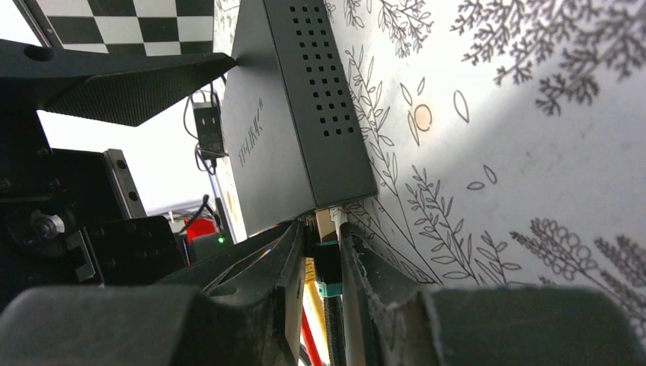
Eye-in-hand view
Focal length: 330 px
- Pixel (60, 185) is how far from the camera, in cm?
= 14.6
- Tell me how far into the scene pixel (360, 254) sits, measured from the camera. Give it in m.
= 0.101
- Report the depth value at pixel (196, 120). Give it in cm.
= 44.1
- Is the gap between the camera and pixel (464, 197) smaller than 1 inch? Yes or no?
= No.
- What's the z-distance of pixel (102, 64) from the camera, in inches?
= 5.7
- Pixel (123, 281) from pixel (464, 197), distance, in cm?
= 15.1
